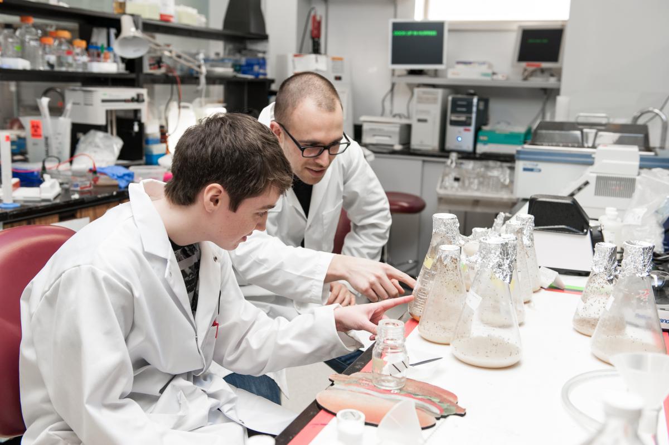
Query: which is larger the black eyeglasses at (319, 148) or the erlenmeyer flask at (489, 311)
Result: the erlenmeyer flask
Query: Distance from the young man with glasses at (314, 203) to the black eyeglasses at (319, 148) in m?
Result: 0.19 meters
